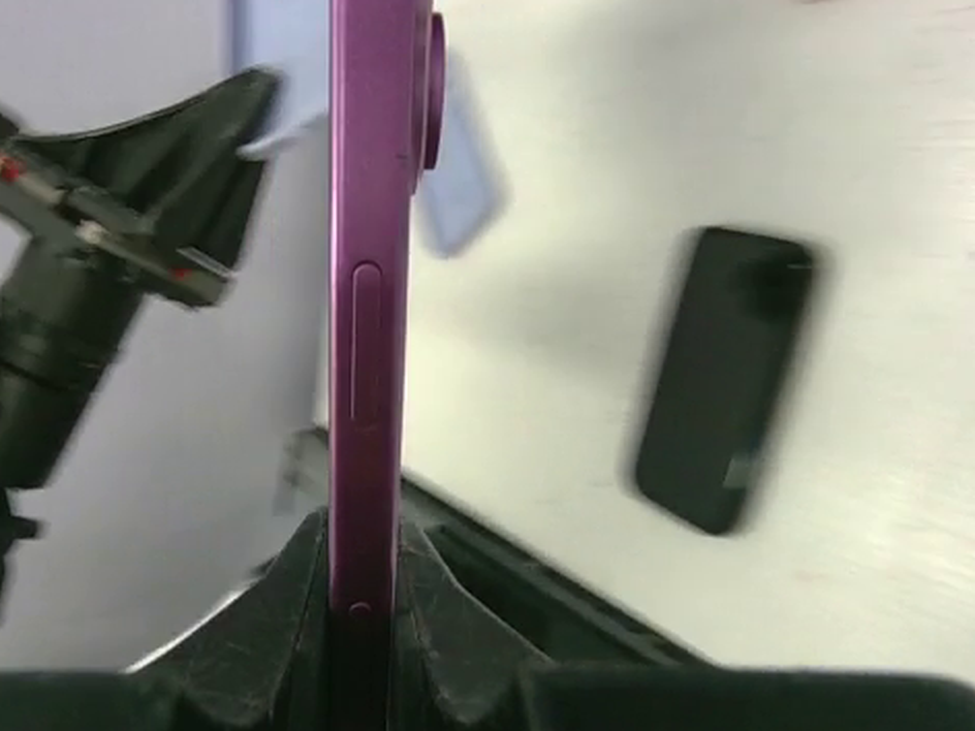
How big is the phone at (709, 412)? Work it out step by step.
Physical size ≈ 14.5 cm
Endpoints: (679, 516), (762, 237)
Apparent size = sqrt((762 - 679)^2 + (516 - 237)^2) = 291 px
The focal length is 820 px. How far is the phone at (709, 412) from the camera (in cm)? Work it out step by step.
Depth = focal length * physical size / apparent size = 820 * 14.5 / 291 = 40.9 cm
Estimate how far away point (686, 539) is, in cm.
43.6
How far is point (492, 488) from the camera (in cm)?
57.4
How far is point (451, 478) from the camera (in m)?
0.615
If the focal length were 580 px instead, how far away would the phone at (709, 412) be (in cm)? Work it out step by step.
Depth = focal length * physical size / apparent size = 580 * 14.5 / 291 = 28.9 cm
